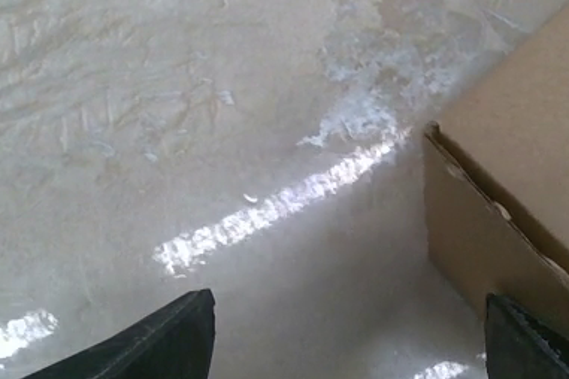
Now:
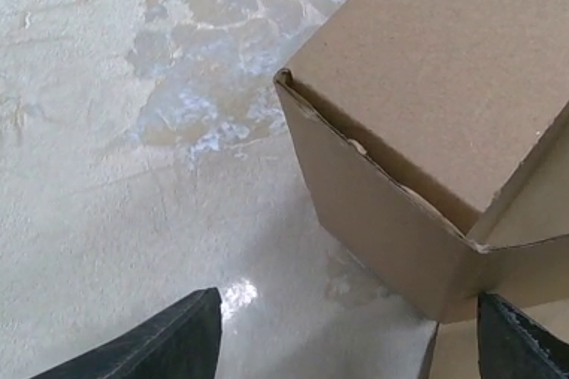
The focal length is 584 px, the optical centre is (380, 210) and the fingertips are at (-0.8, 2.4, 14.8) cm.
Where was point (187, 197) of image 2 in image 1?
[362, 211]
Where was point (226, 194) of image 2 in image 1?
[397, 212]
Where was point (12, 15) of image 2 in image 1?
out of view
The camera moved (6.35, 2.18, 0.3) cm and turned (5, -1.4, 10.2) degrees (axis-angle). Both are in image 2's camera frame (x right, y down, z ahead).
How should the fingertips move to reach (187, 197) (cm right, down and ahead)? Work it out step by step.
In image 1: (362, 211)
Lens distortion: small
Without the rotation = (362, 211) rotated by (-5, 1.4, -10.2) degrees = (381, 264)
Shift in x = 381 - 187 = 194 px
Pixels from centre = 381 - 380 = 1 px
Depth = (focal length * move right - pixels from centre * move ahead) / shift = (584 * 6.35 - 1 * 0.3) / 194 = (3708.4 - 0.3) / 194 = 3708.1 / 194 = 19.1 cm
Right of the camera = (x - centre x) * depth / focal length = (187 - 380) * 19.1 / 584 = -6.3 cm
Down from the camera = (y - centre y) * depth / focal length = (197 - 210) * 19.1 / 584 = -0.4 cm
From the fingertips = (right, down, depth) - fingertips = (-6.3, -0.4, 19.1) - (-0.8, 2.4, 14.8) = (-5.5, -2.8, 4.3) cm
Would closing now pinch that exact spot? no
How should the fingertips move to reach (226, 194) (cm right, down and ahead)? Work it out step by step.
In image 1: (397, 212)
Lens distortion: small
Without the rotation = (397, 212) rotated by (-5, 1.4, -10.2) degrees = (416, 259)
Shift in x = 416 - 226 = 190 px
Pixels from centre = 416 - 380 = 36 px
Depth = (focal length * move right - pixels from centre * move ahead) / shift = (584 * 6.35 - 36 * 0.3) / 190 = (3708.4 - 10.8) / 190 = 3697.6 / 190 = 19.5 cm
Right of the camera = (x - centre x) * depth / focal length = (226 - 380) * 19.5 / 584 = -5.1 cm
Down from the camera = (y - centre y) * depth / focal length = (194 - 210) * 19.5 / 584 = -0.5 cm
From the fingertips = (right, down, depth) - fingertips = (-5.1, -0.5, 19.5) - (-0.8, 2.4, 14.8) = (-4.3, -2.9, 4.7) cm
Would closing now pinch that exact spot? no
